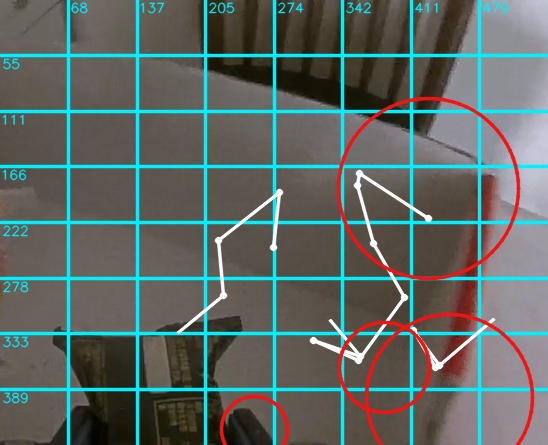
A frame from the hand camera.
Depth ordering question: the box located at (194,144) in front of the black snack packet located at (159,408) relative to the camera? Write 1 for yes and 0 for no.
0
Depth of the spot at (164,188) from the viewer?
27.8 centimeters
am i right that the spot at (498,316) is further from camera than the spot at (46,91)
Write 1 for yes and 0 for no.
1
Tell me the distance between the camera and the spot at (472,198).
21.4 centimeters
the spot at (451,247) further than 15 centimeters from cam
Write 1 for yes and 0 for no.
1
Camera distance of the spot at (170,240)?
30.4 centimeters
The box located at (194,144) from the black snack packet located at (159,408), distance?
14.7 centimeters
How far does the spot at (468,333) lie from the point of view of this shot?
16.4 centimeters
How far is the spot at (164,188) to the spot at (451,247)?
13.8 centimeters
